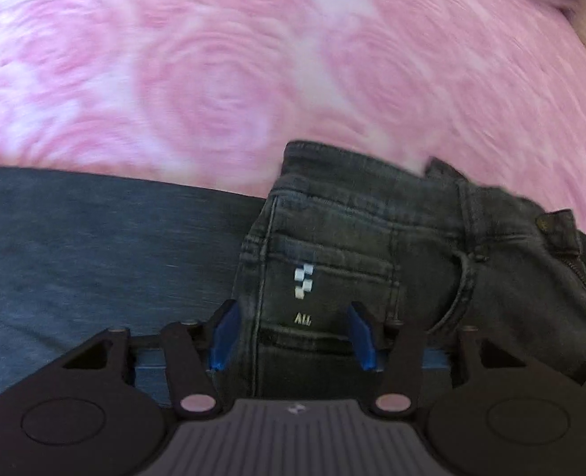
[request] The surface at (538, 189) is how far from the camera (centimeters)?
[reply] about 33.7 centimeters
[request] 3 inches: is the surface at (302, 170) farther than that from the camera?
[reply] yes
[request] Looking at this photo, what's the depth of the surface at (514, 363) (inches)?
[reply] about 2.9 inches
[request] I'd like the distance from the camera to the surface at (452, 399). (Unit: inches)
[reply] about 2.4 inches
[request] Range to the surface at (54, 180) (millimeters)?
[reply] about 167 millimeters
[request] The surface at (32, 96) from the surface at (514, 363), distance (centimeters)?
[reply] about 30.2 centimeters
